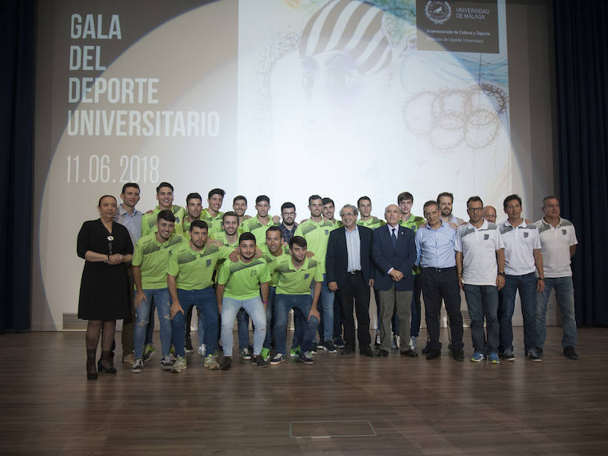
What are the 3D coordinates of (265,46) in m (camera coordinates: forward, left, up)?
(6.24, 0.52, 2.41)

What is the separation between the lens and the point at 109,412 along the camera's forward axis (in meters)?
2.68

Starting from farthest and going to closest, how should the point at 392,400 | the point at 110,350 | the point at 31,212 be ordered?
1. the point at 31,212
2. the point at 110,350
3. the point at 392,400

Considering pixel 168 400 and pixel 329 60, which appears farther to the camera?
pixel 329 60

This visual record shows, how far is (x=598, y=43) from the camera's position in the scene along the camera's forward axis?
6.53m

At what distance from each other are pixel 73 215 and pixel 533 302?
5513 mm

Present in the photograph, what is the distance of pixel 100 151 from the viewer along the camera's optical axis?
6.19m

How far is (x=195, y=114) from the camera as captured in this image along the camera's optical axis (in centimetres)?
624

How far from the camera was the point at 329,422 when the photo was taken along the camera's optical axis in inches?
97.5

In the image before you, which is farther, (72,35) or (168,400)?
(72,35)

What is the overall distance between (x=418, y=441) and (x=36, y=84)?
21.2 feet

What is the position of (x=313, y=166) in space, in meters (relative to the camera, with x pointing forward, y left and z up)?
(6.17, -0.13, 0.81)

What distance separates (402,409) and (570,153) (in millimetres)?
5275

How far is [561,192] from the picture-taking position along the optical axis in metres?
6.37

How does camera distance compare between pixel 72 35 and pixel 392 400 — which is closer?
pixel 392 400

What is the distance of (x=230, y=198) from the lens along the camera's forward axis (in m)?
6.12

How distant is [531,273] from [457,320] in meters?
0.79

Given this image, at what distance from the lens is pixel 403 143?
6.24 m

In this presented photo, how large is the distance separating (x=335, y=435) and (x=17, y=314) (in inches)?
207

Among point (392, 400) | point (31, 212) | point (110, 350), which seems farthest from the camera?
point (31, 212)

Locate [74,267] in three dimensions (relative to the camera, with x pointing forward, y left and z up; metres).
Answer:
(6.14, 2.97, -0.51)

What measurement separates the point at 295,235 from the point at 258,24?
3.45 meters

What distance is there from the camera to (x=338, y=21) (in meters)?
6.26
